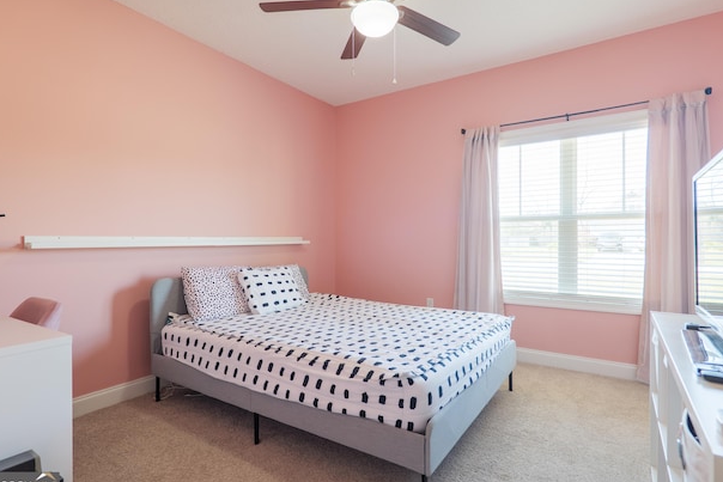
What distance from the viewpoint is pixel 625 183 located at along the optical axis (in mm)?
2891

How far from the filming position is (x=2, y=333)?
1354 mm

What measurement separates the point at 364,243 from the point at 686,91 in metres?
3.13

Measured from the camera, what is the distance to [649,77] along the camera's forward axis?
2767 millimetres

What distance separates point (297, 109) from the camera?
3.94 metres

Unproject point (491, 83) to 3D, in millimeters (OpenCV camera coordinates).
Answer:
(1264, -1534, 3437)

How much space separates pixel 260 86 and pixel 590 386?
3913 mm

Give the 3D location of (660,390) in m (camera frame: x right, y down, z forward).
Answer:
(1.29, 0.64, 1.51)

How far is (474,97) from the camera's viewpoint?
353cm

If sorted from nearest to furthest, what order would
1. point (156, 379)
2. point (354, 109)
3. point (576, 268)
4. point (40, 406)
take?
point (40, 406), point (156, 379), point (576, 268), point (354, 109)

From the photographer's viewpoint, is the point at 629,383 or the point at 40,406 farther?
the point at 629,383

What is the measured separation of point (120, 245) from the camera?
2.49 meters

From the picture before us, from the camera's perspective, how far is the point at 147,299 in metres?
2.71

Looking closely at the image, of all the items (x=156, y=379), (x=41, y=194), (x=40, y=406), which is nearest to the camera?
(x=40, y=406)

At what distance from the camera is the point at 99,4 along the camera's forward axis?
242cm

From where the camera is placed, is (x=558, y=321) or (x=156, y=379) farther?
(x=558, y=321)

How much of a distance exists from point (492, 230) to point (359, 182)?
5.55ft

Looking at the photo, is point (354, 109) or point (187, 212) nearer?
point (187, 212)

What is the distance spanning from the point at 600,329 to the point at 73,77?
4.32 metres

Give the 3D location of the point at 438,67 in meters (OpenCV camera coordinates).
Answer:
(0.74, -1.67, 3.41)

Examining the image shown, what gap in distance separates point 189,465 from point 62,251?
60.9 inches

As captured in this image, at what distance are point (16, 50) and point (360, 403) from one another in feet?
9.05

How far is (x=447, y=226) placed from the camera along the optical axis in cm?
369
